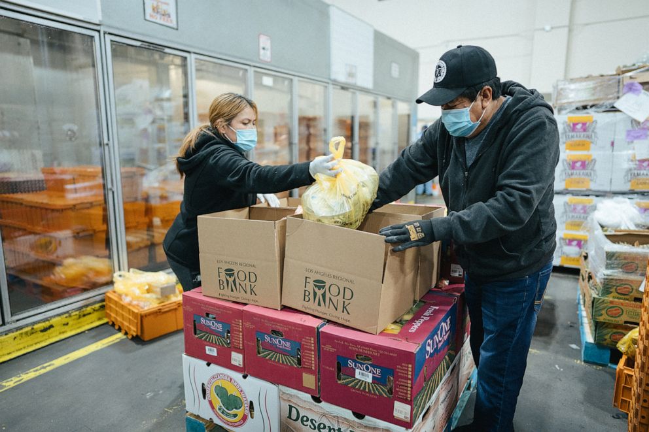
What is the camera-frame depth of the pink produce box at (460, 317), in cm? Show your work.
Edge pixels: (442, 279), (466, 339)
True size parallel to the image plane ~ 29.4 cm
Size in the image = sqrt((466 - 442)**2 + (339 - 279)**2) = 65 px
Focal length ~ 400 px
Depth = focal length * true size / size in the image = 400 * 29.4 / 65 = 180.9 cm
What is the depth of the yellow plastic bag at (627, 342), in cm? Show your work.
Edge pixels: (637, 326), (630, 358)
True size parallel to the image plane ~ 16.7 cm
Size in the image = sqrt((637 - 630)**2 + (358 - 326)**2) = 33 px
Depth = focal length * true size / size in the image = 400 * 16.7 / 33 = 202.4 cm
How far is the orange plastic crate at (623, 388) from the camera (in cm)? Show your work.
Edge pixels: (626, 356), (621, 411)
True size parallel to the image plane ~ 27.9 cm
Size in the image = sqrt((626 - 621)**2 + (411 - 356)**2) = 55 px
Depth = focal length * true size / size in the image = 400 * 27.9 / 55 = 202.9 cm
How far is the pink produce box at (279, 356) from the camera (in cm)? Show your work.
Edge pixels: (287, 309), (288, 387)
True size parallel to the image plane ~ 28.6 cm
Size in the image = sqrt((288 - 287)**2 + (387 - 309)**2) = 78 px
Depth = focal length * true size / size in the image = 400 * 28.6 / 78 = 146.7 cm
